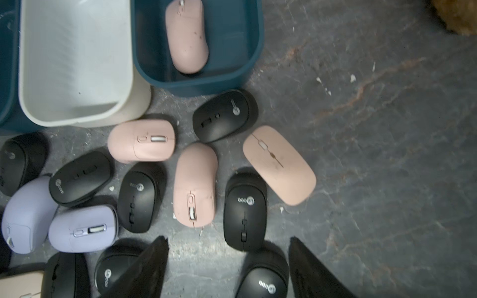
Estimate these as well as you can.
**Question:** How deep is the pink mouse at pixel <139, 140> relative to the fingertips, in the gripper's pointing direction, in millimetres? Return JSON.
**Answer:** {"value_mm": 149}

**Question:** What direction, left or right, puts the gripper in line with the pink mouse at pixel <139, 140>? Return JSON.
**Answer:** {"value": "left"}

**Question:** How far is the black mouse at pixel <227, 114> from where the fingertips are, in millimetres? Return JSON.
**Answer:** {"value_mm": 164}

